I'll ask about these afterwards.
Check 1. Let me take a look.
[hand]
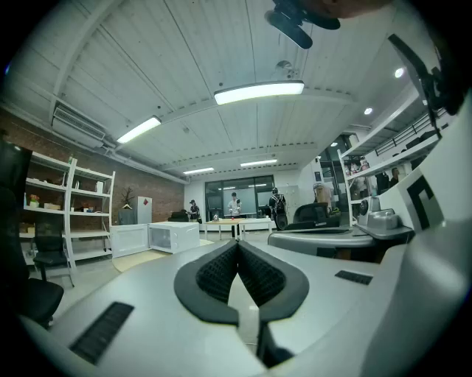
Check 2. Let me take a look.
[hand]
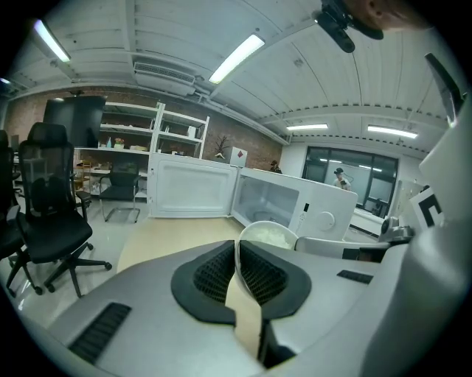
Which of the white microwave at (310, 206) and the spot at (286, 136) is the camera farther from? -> The spot at (286, 136)
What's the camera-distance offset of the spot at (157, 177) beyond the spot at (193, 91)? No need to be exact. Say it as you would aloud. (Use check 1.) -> Two hundred fifty-six centimetres
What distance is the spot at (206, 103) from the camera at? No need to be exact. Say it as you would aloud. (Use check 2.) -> Two hundred forty centimetres
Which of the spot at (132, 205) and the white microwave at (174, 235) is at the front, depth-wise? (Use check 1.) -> The white microwave at (174, 235)
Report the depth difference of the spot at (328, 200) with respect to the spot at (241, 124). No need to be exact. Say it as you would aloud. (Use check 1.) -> One hundred fifty-nine centimetres
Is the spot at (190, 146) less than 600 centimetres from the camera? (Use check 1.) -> Yep
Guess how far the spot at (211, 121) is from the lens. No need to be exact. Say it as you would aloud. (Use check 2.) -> Two hundred eighty-five centimetres
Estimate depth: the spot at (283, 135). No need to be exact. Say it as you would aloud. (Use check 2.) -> Four hundred forty-five centimetres
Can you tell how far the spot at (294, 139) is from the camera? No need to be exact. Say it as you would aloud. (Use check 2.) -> Four hundred thirty-three centimetres
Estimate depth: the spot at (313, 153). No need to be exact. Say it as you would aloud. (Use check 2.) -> Three hundred ninety-eight centimetres
